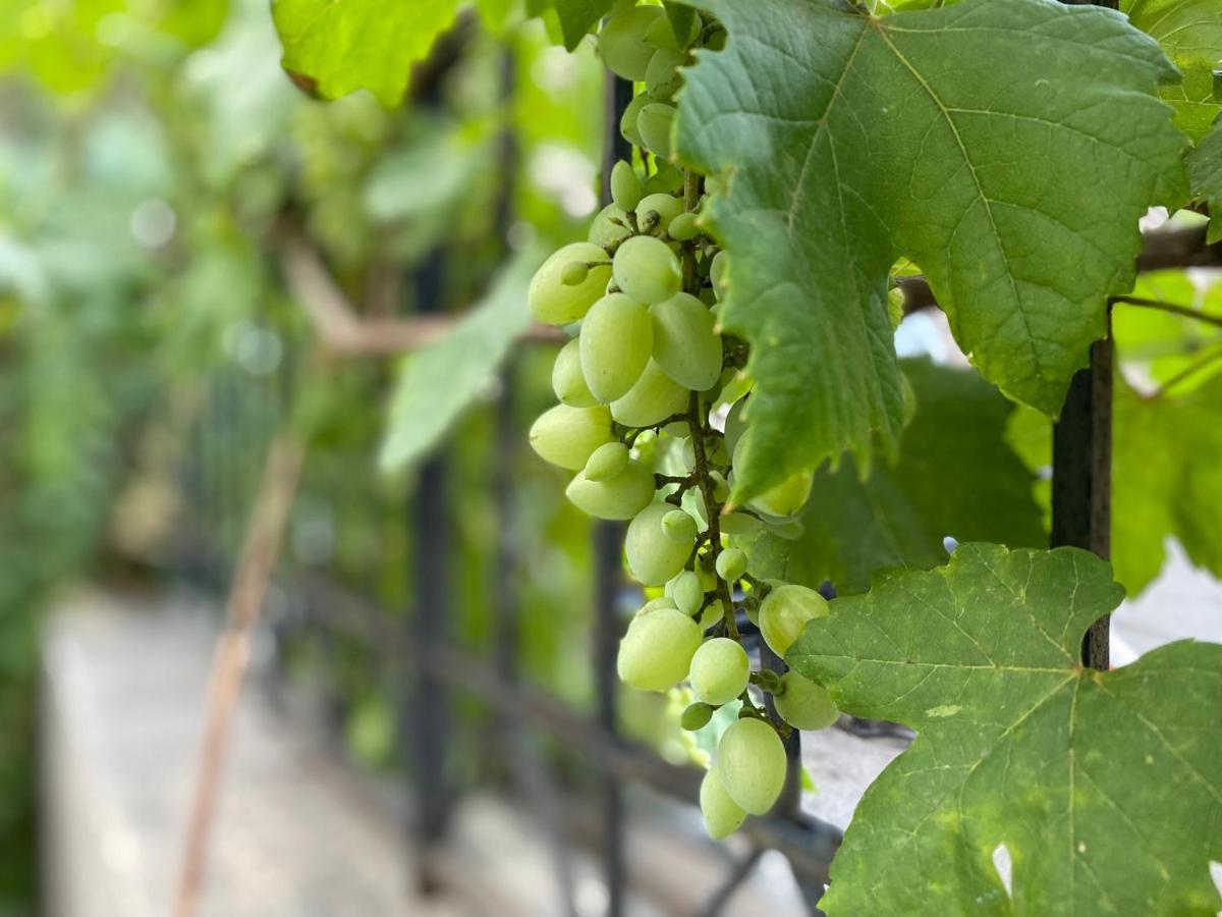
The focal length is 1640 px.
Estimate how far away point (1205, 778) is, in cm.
26.2
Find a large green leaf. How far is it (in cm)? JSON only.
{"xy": [914, 493], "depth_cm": 35.2}
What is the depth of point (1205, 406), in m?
0.365
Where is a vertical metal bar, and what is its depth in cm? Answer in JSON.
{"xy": [1086, 476], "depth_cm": 32.4}
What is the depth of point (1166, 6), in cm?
29.8
